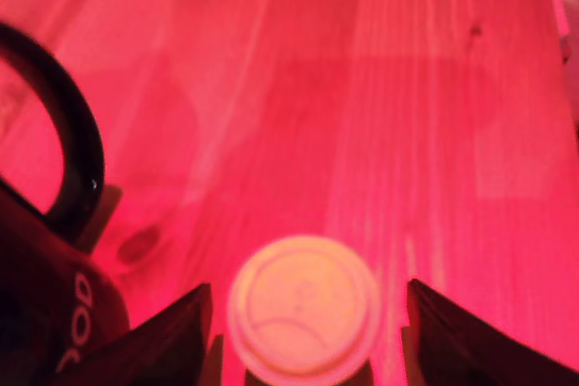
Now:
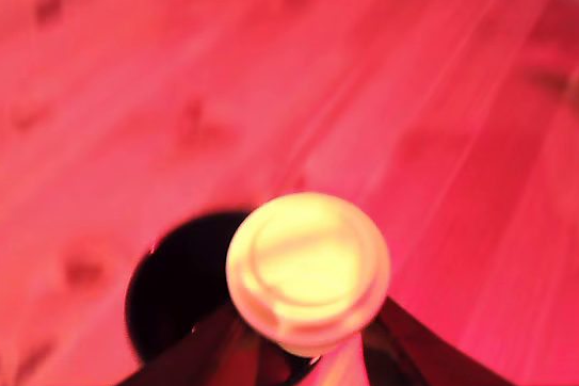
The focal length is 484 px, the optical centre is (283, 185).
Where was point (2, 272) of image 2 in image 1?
out of view
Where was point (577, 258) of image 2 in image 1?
[455, 29]
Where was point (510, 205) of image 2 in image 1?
[349, 2]
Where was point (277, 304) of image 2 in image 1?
moved
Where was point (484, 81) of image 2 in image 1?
out of view
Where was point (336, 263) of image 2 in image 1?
moved
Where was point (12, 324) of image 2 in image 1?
out of view
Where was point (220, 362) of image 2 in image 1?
on the gripper
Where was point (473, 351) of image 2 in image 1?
[356, 197]
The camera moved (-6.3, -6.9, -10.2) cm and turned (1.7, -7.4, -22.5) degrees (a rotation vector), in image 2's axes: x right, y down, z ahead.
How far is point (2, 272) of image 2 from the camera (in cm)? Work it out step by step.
In image 1: out of view, so can't triangulate
Depth by eye ≈ 28.9 cm
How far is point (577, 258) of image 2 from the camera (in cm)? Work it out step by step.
In image 1: (455, 29)
Lens distortion: small
With the camera's turn undone = (455, 29) rotated by (-1.7, 7.4, 22.5) degrees = (574, 129)
Shift in y = 129 - 258 = -129 px
Pixels from centre = 129 - 185 = -56 px
Depth = (focal length · move down - pixels from centre · move ahead) / shift = (484 · (-6.9) - (-56) · (-10.2)) / (-129) = (-3339.6 - 571.2) / (-129) = -3910.8 / (-129) = 30.3 cm
